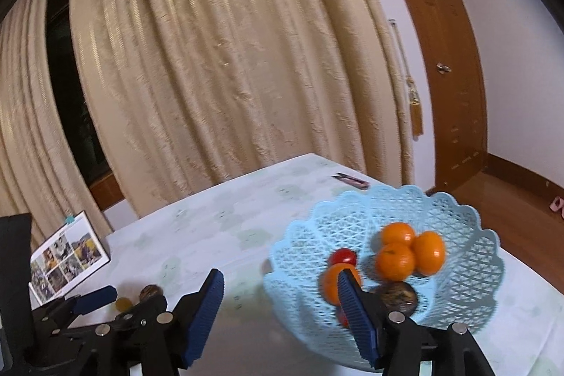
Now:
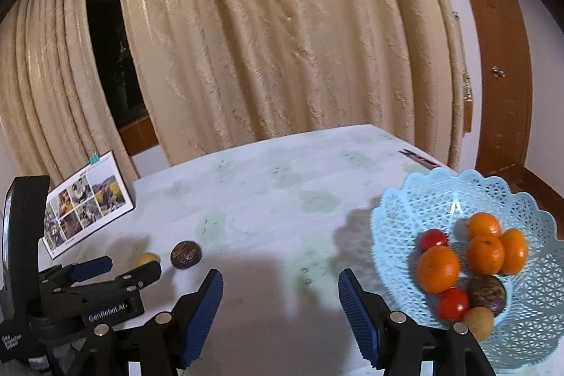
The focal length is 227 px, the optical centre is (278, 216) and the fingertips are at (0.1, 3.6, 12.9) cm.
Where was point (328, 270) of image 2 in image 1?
[255, 296]
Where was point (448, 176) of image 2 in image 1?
[357, 196]
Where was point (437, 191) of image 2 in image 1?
[348, 212]
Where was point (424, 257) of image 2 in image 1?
[327, 274]
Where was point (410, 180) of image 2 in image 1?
[317, 209]
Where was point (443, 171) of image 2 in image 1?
[352, 194]
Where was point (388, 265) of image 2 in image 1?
[291, 286]
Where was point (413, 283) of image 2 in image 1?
[322, 298]
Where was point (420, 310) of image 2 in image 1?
[326, 320]
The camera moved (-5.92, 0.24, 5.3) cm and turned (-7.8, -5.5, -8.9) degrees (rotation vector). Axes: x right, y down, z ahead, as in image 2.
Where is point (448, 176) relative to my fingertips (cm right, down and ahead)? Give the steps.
Same point in image 1: (357, 196)
Lens distortion: too large to triangulate
Estimated depth ≈ 19.3 cm
Right of the camera ≈ 18.5 cm
Down from the camera ≈ -4.3 cm
Offset = (right, down, depth) - fingertips = (18.5, -4.3, 19.3) - (0.1, 3.6, 12.9) = (18.4, -7.9, 6.4) cm
Between the fingers? no
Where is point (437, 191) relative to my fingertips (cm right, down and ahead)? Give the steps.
Same point in image 1: (348, 212)
Lens distortion: too large to triangulate
Estimated depth ≈ 19.8 cm
Right of the camera ≈ 17.0 cm
Down from the camera ≈ -2.7 cm
Offset = (right, down, depth) - fingertips = (17.0, -2.7, 19.8) - (0.1, 3.6, 12.9) = (16.9, -6.3, 6.9) cm
Between the fingers? no
